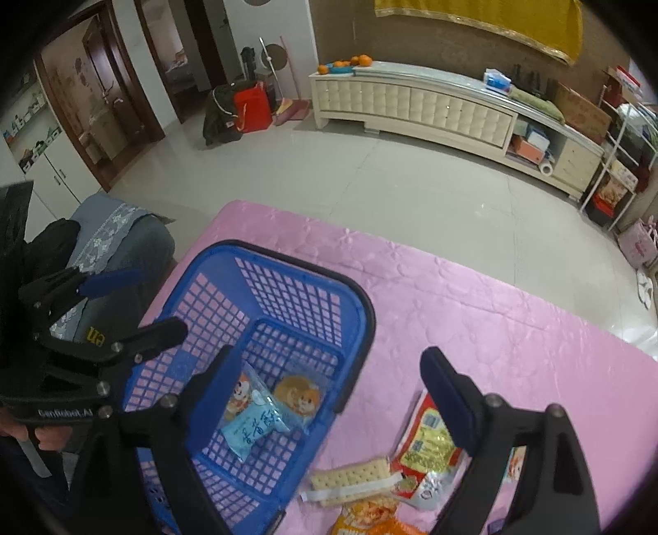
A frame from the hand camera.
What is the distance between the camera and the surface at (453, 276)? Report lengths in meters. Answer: 0.310 m, roughly.
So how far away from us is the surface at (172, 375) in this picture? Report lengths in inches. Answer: Somewhere near 8.2 in.
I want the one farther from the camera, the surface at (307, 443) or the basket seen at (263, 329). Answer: The basket seen at (263, 329) is more distant.
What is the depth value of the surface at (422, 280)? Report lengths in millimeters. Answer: The camera is 312 mm from the surface at (422, 280).
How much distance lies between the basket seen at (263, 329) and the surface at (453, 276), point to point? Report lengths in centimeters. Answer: Somewhere around 25.7 cm.
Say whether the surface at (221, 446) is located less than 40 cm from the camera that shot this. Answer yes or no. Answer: Yes
